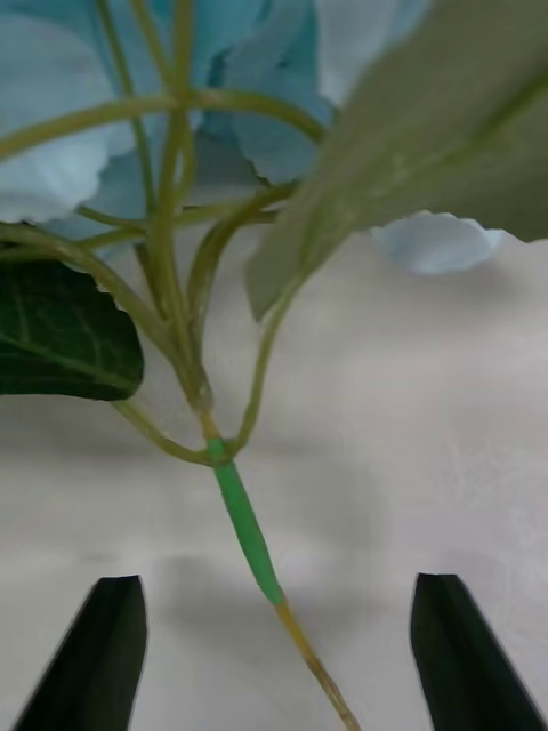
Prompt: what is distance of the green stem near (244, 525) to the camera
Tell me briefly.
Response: About 11.1cm.

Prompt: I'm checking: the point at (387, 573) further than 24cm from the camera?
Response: no

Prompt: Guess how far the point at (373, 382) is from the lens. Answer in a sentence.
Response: The point at (373, 382) sits about 10.6cm away.

